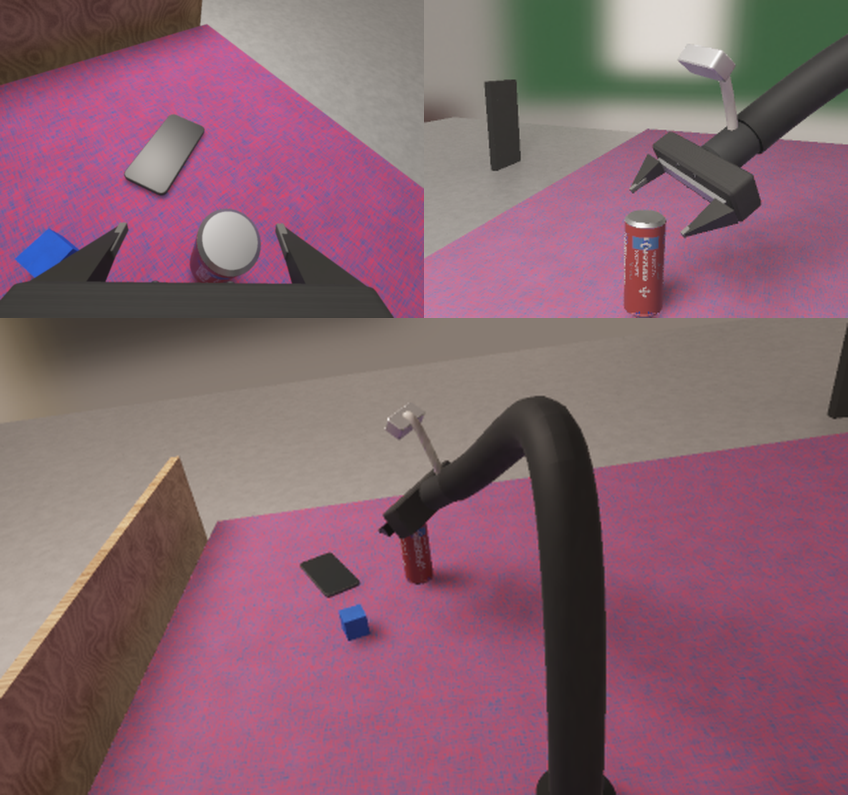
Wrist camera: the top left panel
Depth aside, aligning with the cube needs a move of 17 cm to the left and 8 cm down.
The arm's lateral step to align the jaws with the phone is 7 cm to the left.
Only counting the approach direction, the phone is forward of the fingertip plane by 20 cm.
